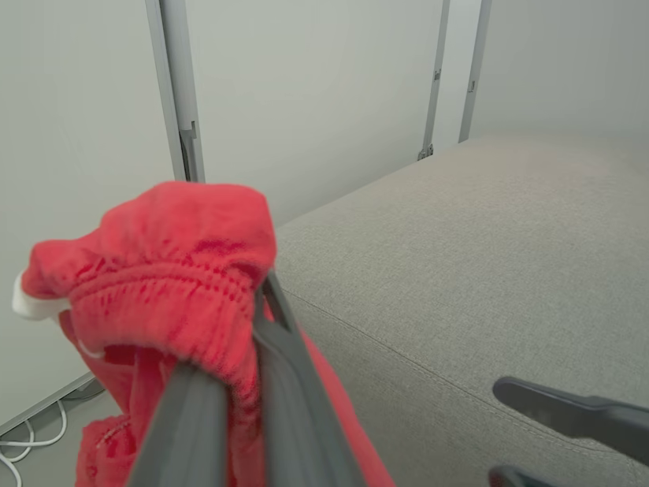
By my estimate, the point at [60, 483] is 0.572 m from the camera.
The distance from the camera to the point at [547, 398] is 0.144 m.
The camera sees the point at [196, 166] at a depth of 0.765 m.
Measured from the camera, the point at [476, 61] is 1.398 m away.
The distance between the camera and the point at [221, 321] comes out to 0.071 m.
